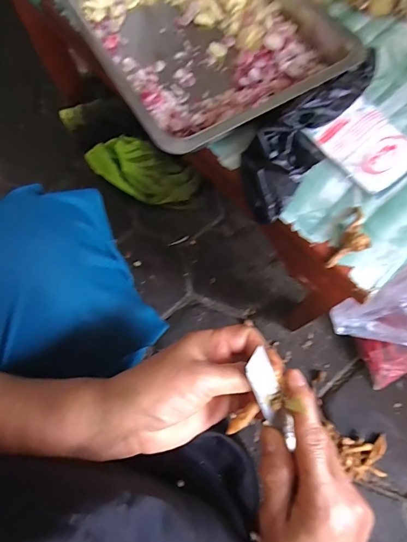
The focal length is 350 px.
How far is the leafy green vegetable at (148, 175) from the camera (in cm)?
76.0
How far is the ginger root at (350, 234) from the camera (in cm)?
36.5
